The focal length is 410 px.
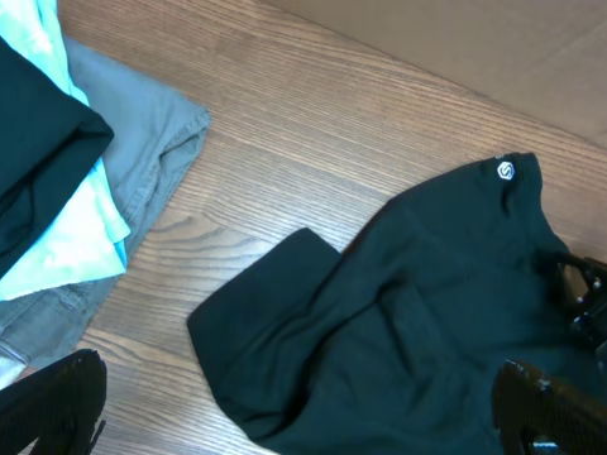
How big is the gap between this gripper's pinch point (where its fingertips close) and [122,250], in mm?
260

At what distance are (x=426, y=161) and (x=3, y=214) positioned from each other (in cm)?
39.3

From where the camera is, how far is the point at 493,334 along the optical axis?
43.7cm

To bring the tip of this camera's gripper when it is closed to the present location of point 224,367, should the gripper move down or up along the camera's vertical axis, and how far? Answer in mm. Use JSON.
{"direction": "down", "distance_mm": 89}

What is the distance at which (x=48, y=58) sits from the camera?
0.298 meters

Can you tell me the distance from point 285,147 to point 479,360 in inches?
11.87

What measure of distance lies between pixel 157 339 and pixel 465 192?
1.159 ft

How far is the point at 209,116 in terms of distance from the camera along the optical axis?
336 mm

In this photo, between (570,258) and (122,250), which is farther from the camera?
(570,258)

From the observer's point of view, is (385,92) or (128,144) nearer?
(128,144)

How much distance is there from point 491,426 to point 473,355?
0.234ft

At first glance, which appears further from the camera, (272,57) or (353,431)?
(272,57)

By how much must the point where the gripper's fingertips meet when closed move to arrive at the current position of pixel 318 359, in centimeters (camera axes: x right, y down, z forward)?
(1.4, 8.7, 27.9)

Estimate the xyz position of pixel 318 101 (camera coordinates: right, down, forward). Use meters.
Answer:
(0.016, -0.136, 0.446)

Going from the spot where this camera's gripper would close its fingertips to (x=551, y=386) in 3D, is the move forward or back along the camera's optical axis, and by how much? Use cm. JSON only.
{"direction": "back", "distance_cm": 1.9}

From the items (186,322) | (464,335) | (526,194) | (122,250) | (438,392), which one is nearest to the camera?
(122,250)

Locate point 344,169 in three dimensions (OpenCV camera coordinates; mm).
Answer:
(44, -61, 437)

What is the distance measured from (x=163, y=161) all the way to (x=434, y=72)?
332 millimetres

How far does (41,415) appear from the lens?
7.3cm

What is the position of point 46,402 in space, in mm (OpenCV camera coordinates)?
(-47, 32, 74)

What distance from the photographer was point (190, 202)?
1.294 feet

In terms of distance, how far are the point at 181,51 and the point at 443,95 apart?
0.978 feet

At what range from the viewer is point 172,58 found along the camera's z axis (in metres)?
0.418

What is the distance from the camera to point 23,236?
276 mm

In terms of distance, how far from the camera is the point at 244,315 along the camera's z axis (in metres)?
0.376

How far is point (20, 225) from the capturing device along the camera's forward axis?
272 millimetres

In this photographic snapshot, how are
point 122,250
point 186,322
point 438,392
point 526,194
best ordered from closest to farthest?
point 122,250
point 186,322
point 438,392
point 526,194
